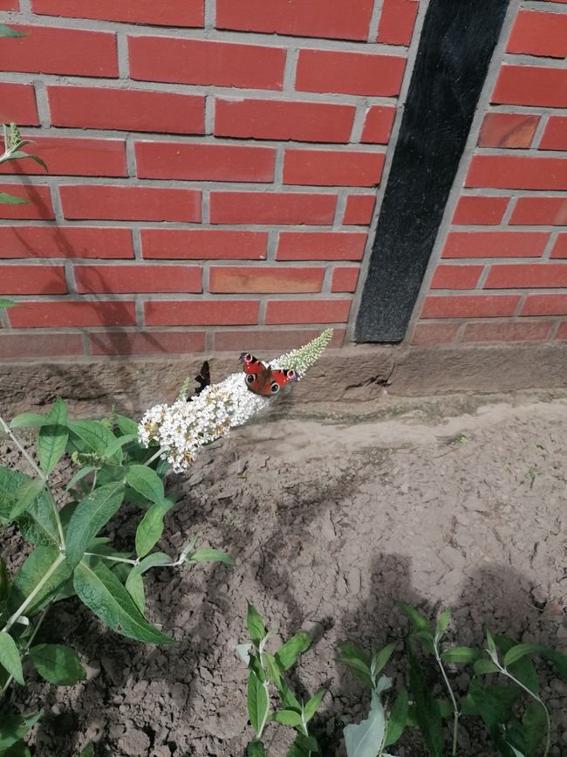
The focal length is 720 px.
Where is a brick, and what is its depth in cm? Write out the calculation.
Pixel: (126, 109)
Opposite edges: (49, 104), (204, 116)
Span in the image = √((204 - 49)² + (116 - 104)²) = 155 px
Actual span ≈ 19.8 cm
Depth = focal length × actual span / span in the image = 720 × 19.8 / 155 = 92.0 cm
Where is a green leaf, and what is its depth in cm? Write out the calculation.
Pixel: (112, 602)
Opposite edges: (77, 566), (172, 643)
Span in the image = √((172 - 77)² + (643 - 566)²) = 122 px
Actual span ≈ 12.5 cm
Depth = focal length × actual span / span in the image = 720 × 12.5 / 122 = 73.8 cm
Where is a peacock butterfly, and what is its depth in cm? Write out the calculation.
Pixel: (264, 376)
Opposite edges: (240, 359), (295, 381)
Span in the image = √((295 - 240)² + (381 - 359)²) = 59 px
Actual span ≈ 6.2 cm
Depth = focal length × actual span / span in the image = 720 × 6.2 / 59 = 75.7 cm
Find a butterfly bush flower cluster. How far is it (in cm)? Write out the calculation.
Pixel: (216, 409)
Opposite edges: (145, 445), (331, 335)
Span in the image = √((331 - 145)² + (445 - 335)²) = 216 px
Actual span ≈ 22.7 cm
Depth = focal length × actual span / span in the image = 720 × 22.7 / 216 = 75.7 cm
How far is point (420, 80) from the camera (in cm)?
94.0
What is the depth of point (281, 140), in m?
0.971
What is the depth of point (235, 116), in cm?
94.0
